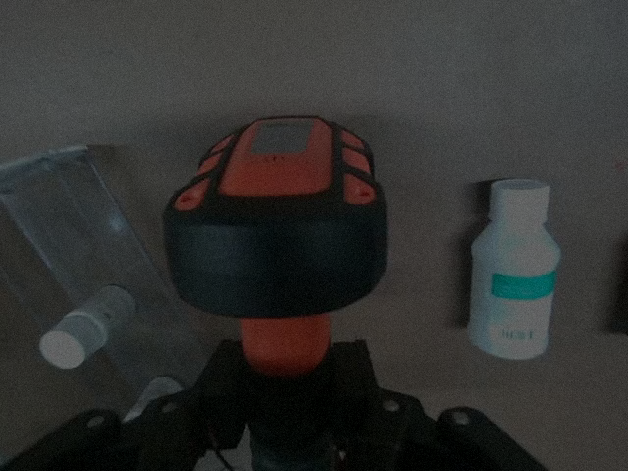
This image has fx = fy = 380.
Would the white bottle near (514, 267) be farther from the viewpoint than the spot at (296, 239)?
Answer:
yes
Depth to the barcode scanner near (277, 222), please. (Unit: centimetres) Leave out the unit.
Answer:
8.1
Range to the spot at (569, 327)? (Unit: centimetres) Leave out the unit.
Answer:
25.7
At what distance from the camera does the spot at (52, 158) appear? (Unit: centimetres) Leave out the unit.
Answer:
24.0
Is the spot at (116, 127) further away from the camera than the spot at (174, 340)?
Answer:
no
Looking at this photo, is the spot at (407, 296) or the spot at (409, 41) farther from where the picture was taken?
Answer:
spot at (407, 296)
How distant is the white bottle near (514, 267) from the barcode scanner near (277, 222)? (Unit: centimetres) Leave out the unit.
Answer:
16.8
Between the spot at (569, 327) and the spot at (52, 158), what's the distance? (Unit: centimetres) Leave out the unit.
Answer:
36.0
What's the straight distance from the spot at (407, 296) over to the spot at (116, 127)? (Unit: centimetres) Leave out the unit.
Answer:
21.8
